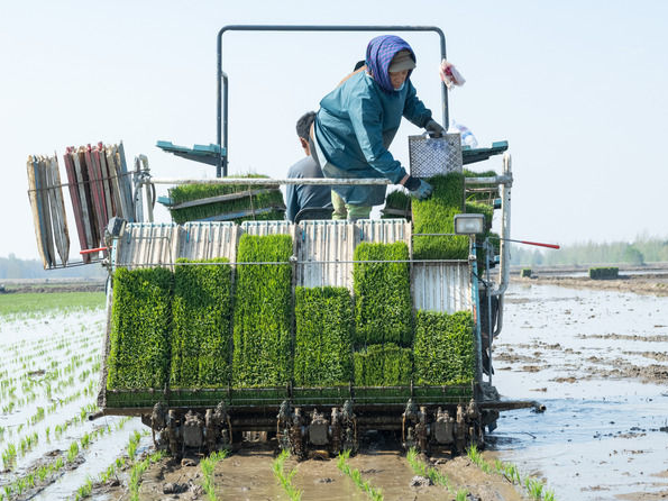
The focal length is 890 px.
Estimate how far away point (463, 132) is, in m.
8.984
